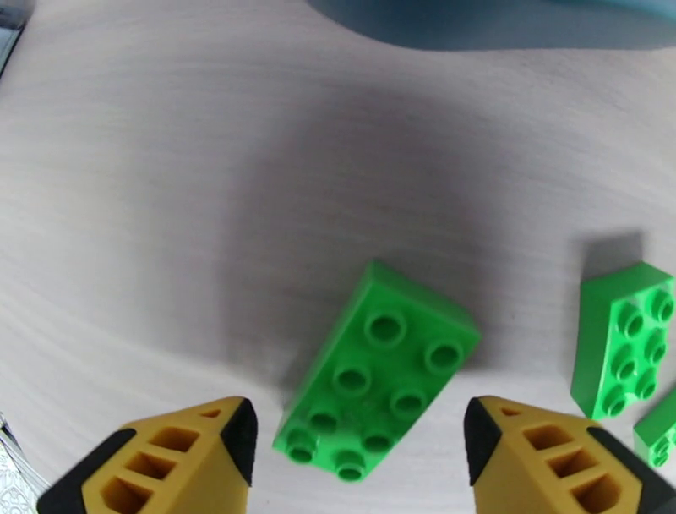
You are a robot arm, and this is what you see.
Prompt: What distance is the spot at (498, 458) from the camera at?
Response: The spot at (498, 458) sits 6.6cm from the camera.

Prompt: Quick one: depth of the spot at (628, 150)?
Response: The z-distance from the camera to the spot at (628, 150) is 8.4cm.

Prompt: Please tell me the depth of the spot at (621, 279) as seen from the camera.
Response: Seen from the camera, the spot at (621, 279) lies at a depth of 8.6cm.

Prompt: Which has more distance from the camera: the spot at (247, 143) or the spot at (298, 494)?
Response: Seen from the camera, of the spot at (298, 494) and the spot at (247, 143) the further one is the spot at (298, 494).

Prompt: How much distance separates the camera from the spot at (597, 147)?
Response: The depth of the spot at (597, 147) is 8.4cm.

